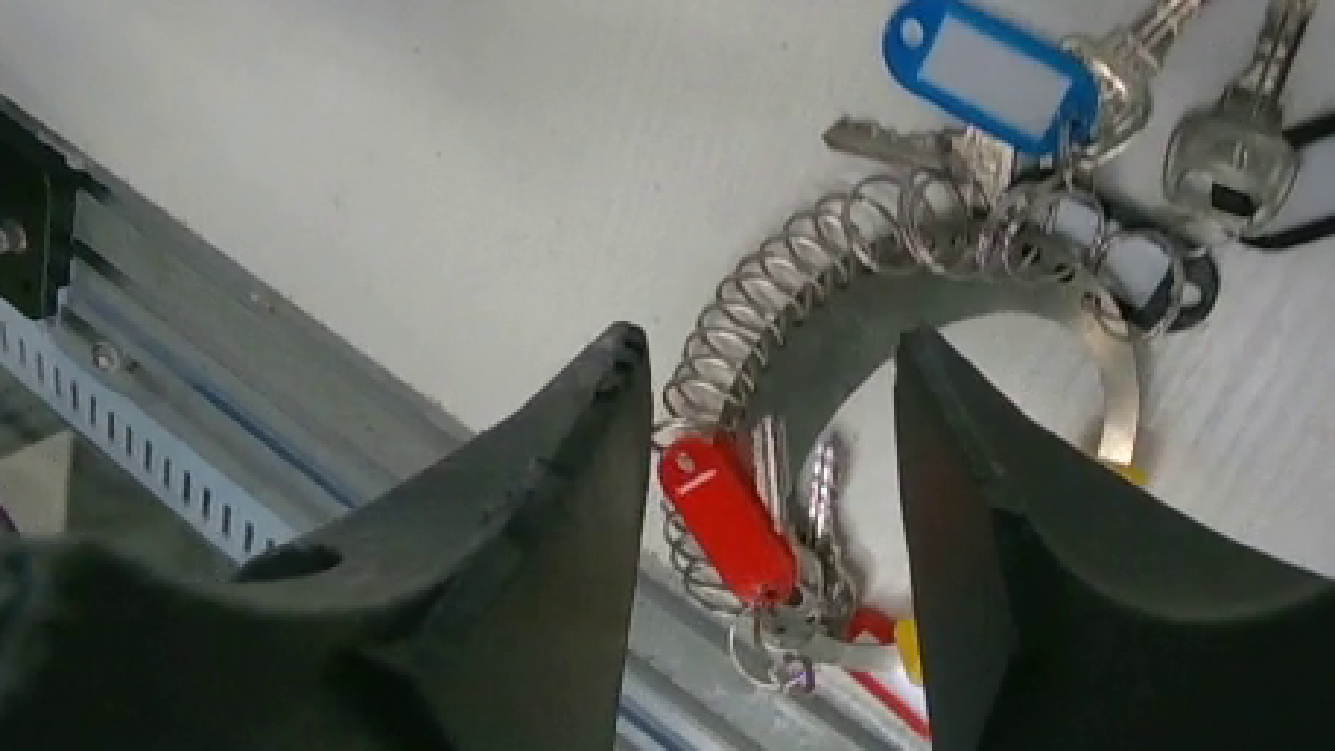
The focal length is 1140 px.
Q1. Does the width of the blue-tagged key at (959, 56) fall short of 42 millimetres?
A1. Yes.

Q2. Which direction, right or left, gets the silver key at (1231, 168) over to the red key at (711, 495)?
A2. Left.

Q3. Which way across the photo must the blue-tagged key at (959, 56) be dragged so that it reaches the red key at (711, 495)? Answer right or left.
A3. Left.

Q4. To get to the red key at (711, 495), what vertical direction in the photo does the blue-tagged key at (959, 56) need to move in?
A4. Down.

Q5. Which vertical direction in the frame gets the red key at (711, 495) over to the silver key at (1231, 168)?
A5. Up.

